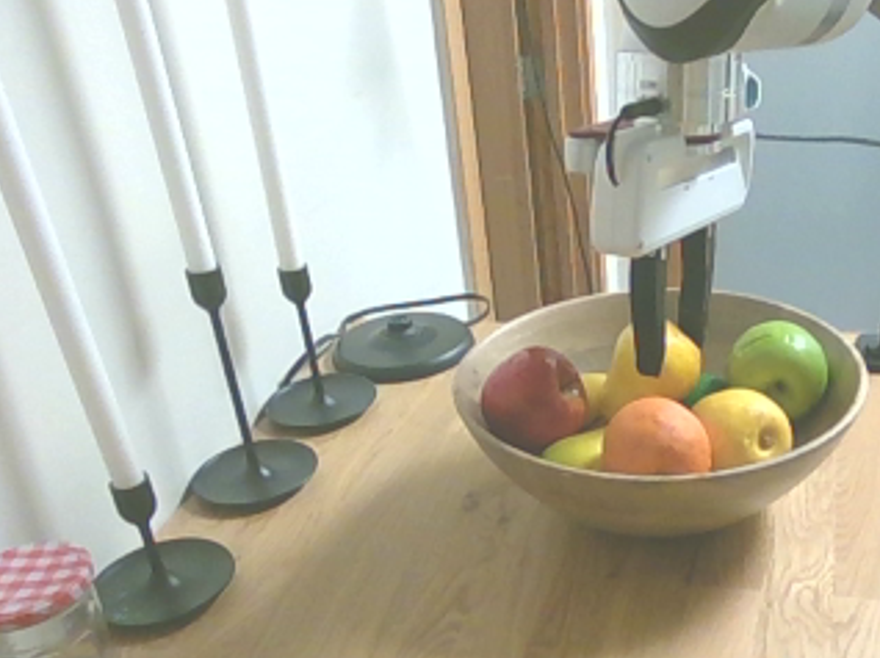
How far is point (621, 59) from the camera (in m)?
0.73
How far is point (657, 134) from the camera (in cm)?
70.5
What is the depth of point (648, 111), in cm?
71.1
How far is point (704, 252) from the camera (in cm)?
82.1
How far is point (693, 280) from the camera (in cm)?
83.1
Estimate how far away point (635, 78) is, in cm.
72.3
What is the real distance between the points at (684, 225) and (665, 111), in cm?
8.2
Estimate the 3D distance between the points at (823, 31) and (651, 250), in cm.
17.8
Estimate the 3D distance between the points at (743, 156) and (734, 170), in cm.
1.6
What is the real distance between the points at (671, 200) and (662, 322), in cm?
9.0
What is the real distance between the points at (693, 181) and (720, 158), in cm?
5.5
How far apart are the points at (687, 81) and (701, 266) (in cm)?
15.6
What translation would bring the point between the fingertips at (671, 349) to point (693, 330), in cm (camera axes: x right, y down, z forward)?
1.9, -1.6, 1.7
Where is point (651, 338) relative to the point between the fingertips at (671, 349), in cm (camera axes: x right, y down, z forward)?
-1.8, -0.5, -4.1
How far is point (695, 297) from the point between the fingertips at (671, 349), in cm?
4.6
